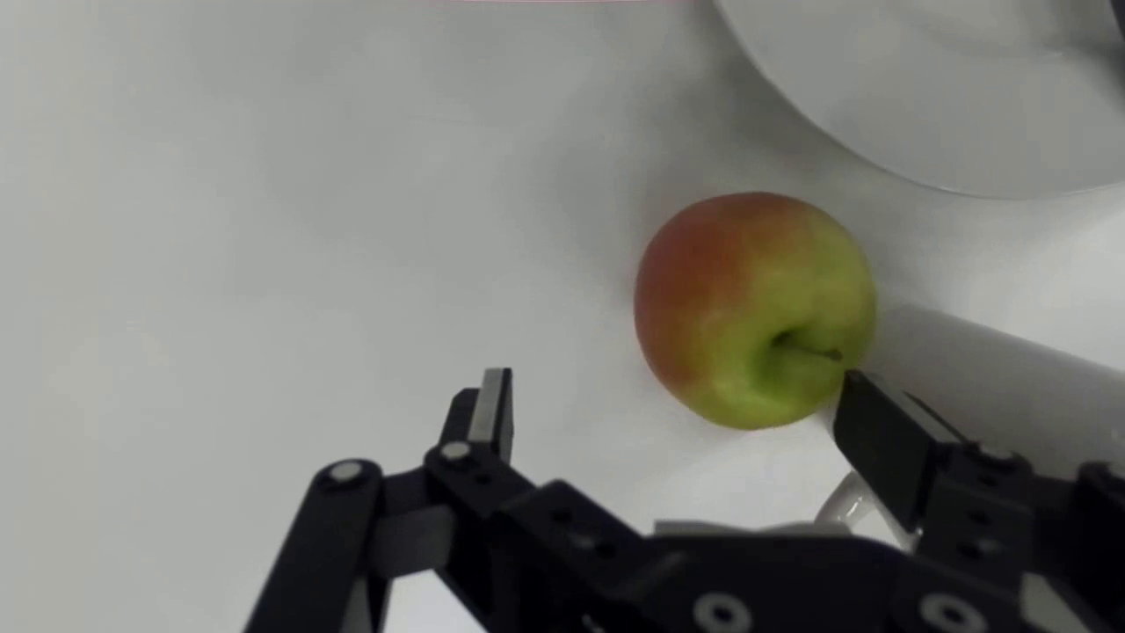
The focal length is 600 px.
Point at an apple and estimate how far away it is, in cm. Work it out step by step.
Position in the image: (746, 308)
Edges: (681, 402), (821, 210)
Size in pixels = sqrt((821 - 681)**2 + (402 - 210)**2) = 238 px
True size ~ 6.3 cm
Depth = focal length * true size / size in pixels = 600 * 6.3 / 238 = 15.9 cm
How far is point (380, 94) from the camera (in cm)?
18.3
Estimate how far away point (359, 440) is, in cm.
22.6
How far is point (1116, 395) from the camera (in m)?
0.140
